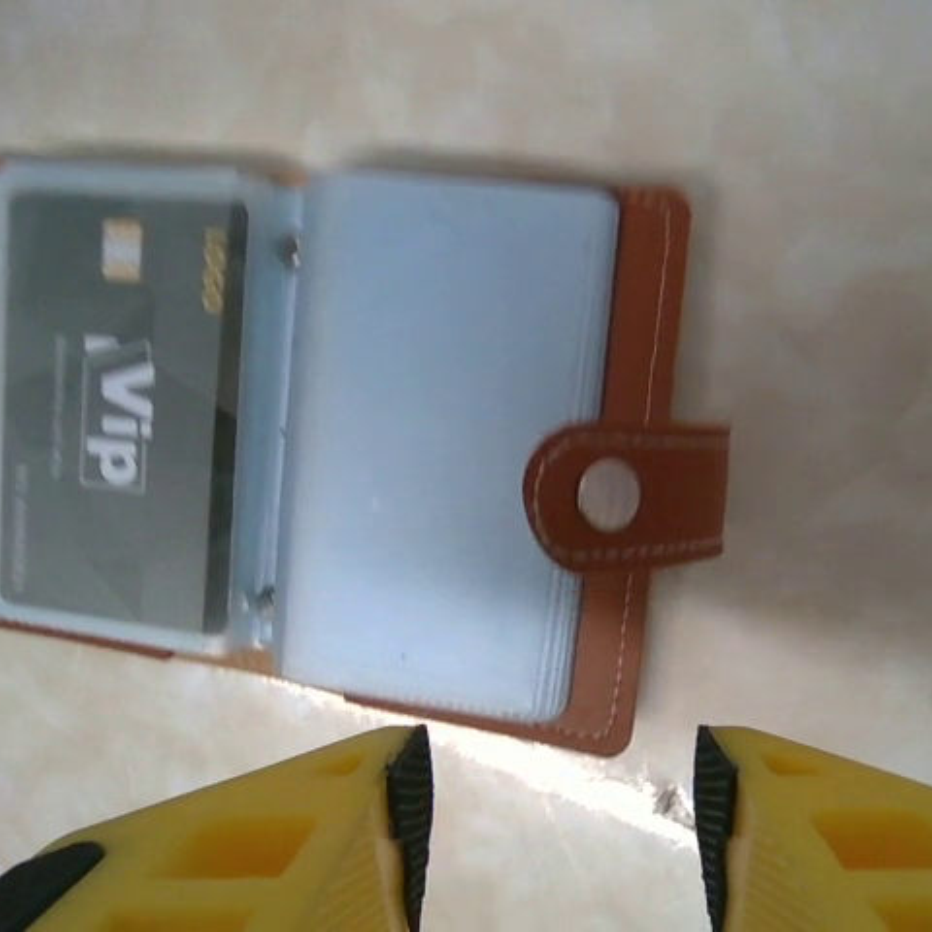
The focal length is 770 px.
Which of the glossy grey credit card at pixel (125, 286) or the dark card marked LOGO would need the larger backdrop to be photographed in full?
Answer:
the glossy grey credit card
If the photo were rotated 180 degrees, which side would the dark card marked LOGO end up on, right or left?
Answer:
right
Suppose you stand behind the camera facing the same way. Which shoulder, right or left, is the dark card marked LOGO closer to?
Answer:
left
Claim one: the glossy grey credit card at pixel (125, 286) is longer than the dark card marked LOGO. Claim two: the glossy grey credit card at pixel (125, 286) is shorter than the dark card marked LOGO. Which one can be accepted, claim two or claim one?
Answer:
claim one
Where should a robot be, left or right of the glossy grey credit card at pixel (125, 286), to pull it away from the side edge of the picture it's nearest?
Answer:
right
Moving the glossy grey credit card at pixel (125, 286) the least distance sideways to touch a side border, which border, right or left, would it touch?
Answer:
left
